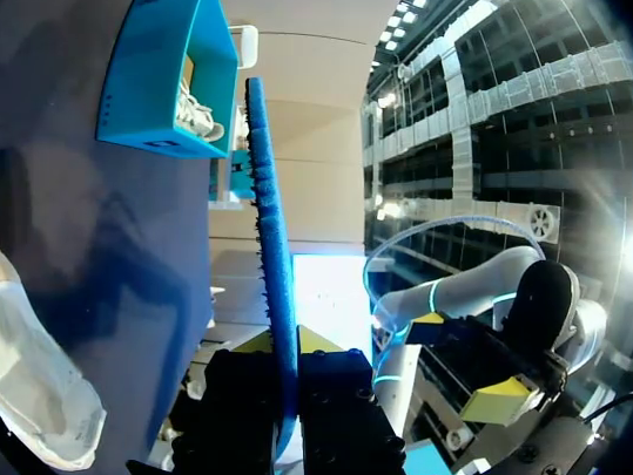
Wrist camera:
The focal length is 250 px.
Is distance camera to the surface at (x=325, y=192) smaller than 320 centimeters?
Yes
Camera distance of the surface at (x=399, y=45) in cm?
About 478 centimeters
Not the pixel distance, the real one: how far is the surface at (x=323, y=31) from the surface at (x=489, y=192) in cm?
About 382 centimeters
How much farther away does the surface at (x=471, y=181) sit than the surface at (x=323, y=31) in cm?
About 232 centimeters
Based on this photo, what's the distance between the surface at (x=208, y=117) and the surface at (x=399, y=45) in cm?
About 688 centimeters
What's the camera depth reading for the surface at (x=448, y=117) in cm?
About 430 centimeters
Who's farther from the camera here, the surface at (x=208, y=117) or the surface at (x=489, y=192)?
The surface at (x=489, y=192)
